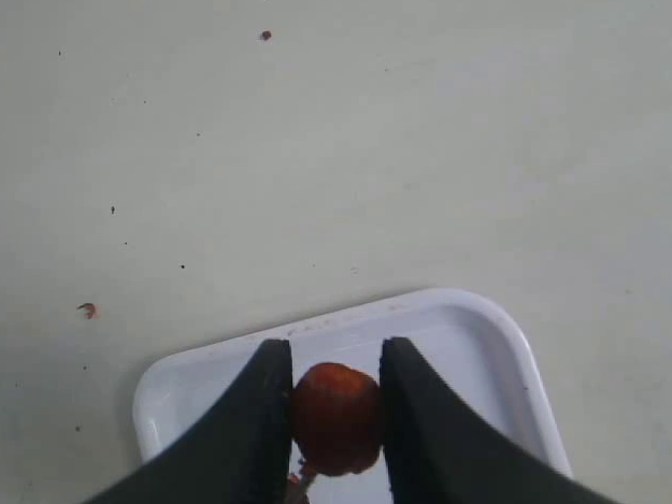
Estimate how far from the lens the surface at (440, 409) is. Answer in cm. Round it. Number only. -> 9
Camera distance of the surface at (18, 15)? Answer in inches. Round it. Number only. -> 12
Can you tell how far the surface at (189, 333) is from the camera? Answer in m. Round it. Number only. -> 0.27
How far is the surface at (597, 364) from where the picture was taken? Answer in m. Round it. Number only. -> 0.20
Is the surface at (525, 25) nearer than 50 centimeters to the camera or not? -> Yes
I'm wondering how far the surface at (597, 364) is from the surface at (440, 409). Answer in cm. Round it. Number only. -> 14
